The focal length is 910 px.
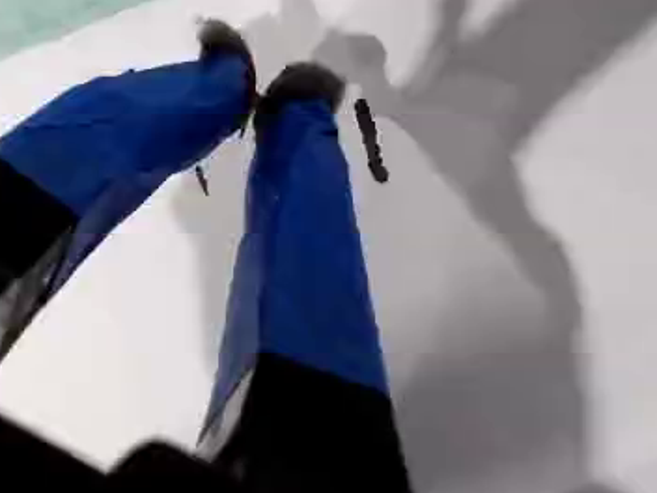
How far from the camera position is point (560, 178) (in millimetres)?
166

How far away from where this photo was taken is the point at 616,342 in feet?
0.566

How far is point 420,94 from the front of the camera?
17.1 centimetres

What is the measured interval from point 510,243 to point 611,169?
0.92 inches

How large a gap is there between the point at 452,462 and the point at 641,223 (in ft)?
0.216

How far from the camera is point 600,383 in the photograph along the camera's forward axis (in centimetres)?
17.7

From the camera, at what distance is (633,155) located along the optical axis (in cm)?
15.9

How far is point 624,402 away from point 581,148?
4.8cm

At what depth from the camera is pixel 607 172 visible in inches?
6.39

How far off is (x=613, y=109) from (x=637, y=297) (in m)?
0.034

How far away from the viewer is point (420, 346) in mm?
191

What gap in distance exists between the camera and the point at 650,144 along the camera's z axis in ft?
0.517

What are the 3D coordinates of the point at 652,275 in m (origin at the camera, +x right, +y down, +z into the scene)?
(0.056, 0.005, 0.165)

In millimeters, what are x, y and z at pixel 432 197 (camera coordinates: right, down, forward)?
(20, -10, 178)

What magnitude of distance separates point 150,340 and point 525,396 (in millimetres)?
93

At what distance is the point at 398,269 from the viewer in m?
0.187

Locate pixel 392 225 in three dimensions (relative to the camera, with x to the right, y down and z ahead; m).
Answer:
(0.013, -0.004, 0.184)
